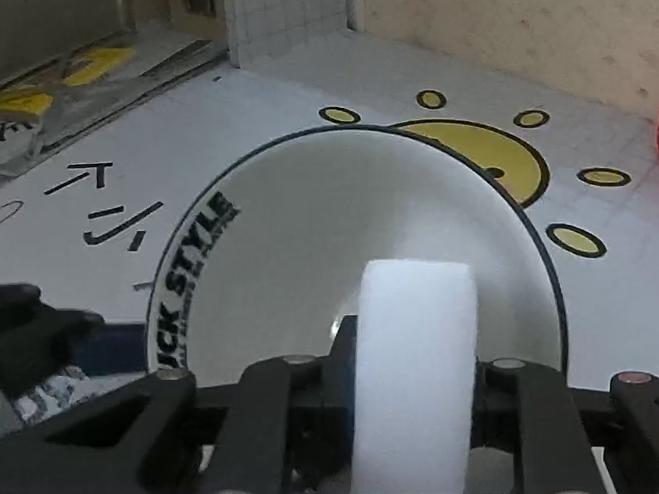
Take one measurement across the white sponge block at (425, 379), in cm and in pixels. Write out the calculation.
Physical size ≈ 1.9 cm
Opposite edges: (355, 376), (473, 381)
Apparent size = √((473 - 355)² + (381 - 376)²) = 118 px
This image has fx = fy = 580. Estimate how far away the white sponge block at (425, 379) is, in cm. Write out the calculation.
Depth = focal length · physical size / apparent size = 580 · 1.9 / 118 = 9.3 cm
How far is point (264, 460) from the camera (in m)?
0.064
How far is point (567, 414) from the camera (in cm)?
7.8
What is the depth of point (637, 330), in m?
0.242
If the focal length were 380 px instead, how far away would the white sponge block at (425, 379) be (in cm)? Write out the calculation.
Depth = focal length · physical size / apparent size = 380 · 1.9 / 118 = 6.1 cm
